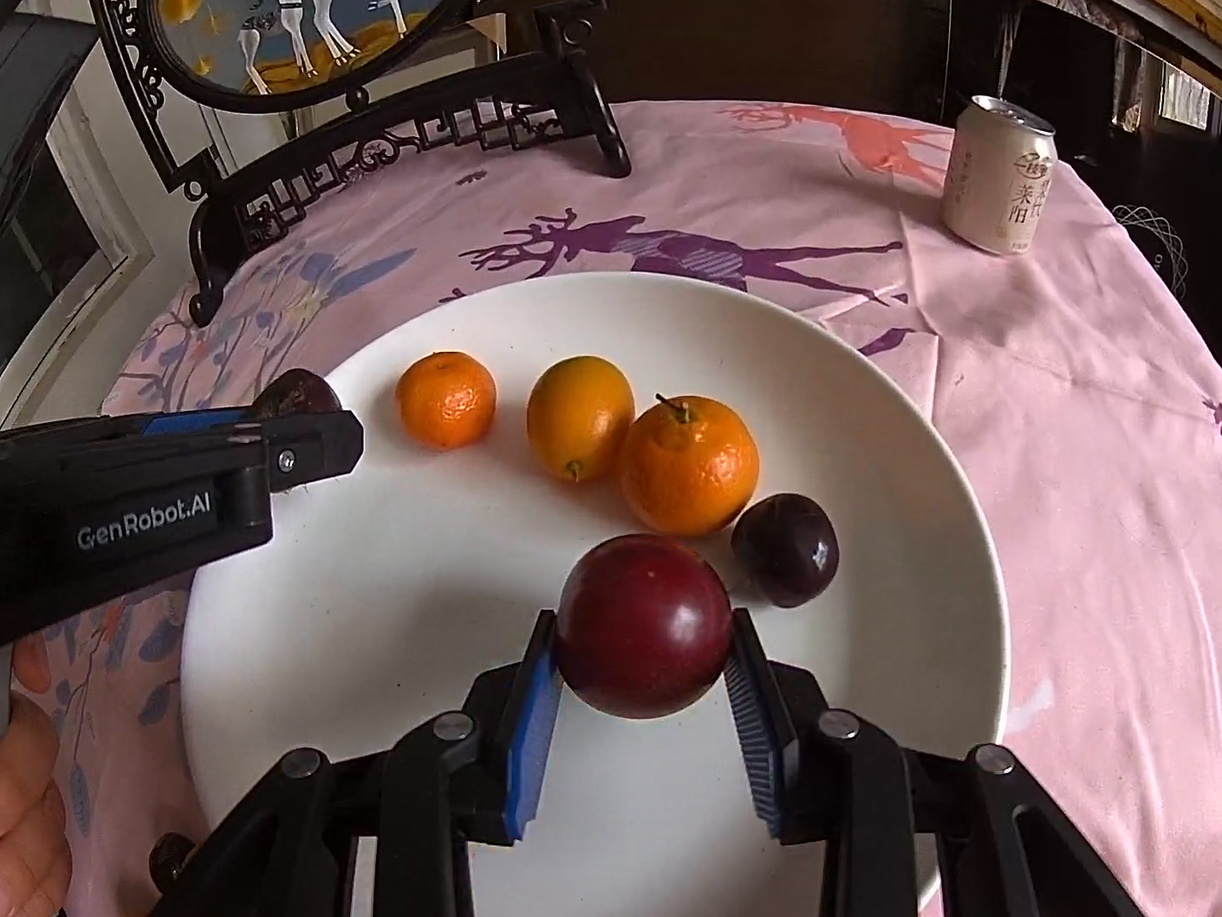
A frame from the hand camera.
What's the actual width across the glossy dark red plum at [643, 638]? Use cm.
About 3.6 cm
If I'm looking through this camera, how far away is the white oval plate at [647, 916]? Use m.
About 0.104 m
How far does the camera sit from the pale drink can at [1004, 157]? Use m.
About 0.198 m
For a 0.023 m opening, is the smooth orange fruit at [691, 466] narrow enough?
Nope
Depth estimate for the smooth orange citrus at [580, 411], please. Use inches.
About 6.2 in
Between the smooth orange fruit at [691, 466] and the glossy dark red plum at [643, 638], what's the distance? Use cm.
About 5.4 cm
